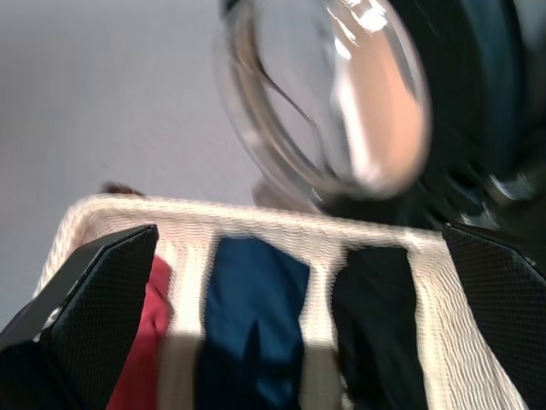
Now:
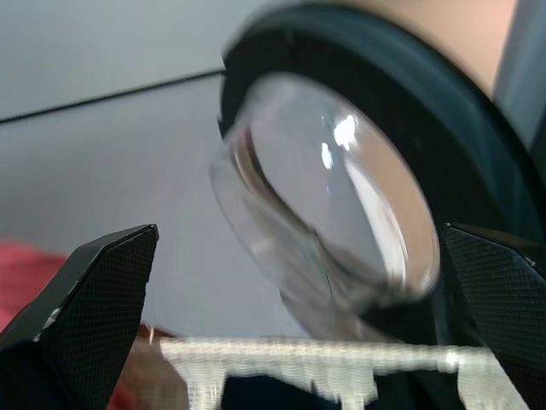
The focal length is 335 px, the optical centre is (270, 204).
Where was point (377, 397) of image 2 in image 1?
[346, 265]
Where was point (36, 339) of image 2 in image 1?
on the gripper
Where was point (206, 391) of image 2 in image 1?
[200, 249]
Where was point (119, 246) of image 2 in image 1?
on the gripper
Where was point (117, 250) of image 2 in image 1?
on the gripper
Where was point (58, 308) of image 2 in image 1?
on the gripper
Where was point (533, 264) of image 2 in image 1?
on the gripper
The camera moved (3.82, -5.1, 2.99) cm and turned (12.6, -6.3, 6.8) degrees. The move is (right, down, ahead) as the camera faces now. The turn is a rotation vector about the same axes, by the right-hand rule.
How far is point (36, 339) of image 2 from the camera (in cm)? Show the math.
Same point in image 1: it moves with the camera, so can't triangulate
Estimated depth: about 5.3 cm
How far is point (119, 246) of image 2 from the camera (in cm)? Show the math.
Same point in image 1: it moves with the camera, so can't triangulate
Estimated depth: about 8.2 cm
